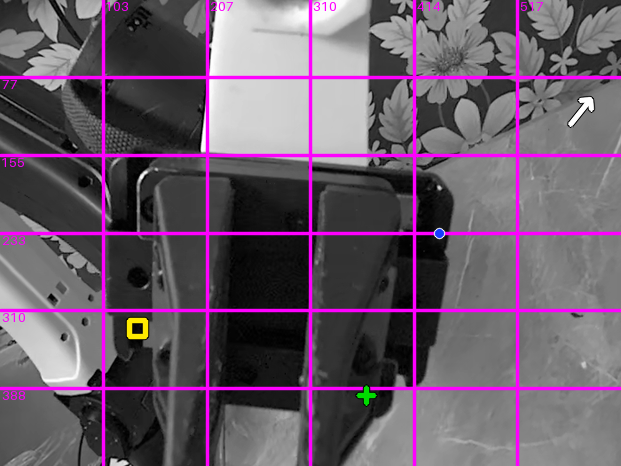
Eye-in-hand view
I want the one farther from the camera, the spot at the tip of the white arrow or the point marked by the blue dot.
The spot at the tip of the white arrow
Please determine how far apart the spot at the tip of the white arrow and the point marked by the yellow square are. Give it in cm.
62.9 centimeters
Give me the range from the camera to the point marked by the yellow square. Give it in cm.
19.1 centimeters
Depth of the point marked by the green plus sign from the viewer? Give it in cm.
17.5 centimeters
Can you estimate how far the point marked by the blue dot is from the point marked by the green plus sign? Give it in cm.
4.9 centimeters
